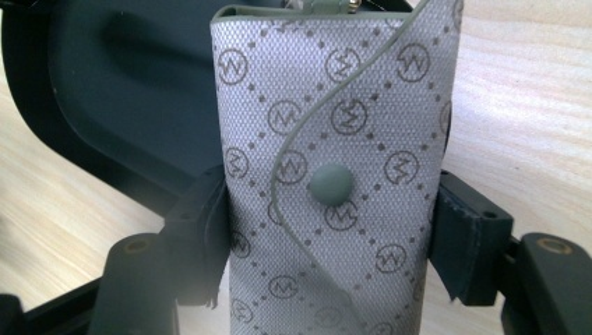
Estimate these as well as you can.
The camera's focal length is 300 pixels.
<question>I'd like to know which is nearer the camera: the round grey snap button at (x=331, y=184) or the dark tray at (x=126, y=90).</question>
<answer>The round grey snap button is nearer the lens.</answer>
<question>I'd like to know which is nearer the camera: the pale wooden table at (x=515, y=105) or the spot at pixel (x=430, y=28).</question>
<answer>The spot at pixel (x=430, y=28) is nearer the lens.</answer>
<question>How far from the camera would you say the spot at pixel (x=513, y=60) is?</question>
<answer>I'd estimate 5.4 inches.</answer>
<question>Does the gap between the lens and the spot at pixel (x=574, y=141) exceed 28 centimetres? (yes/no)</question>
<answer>no</answer>
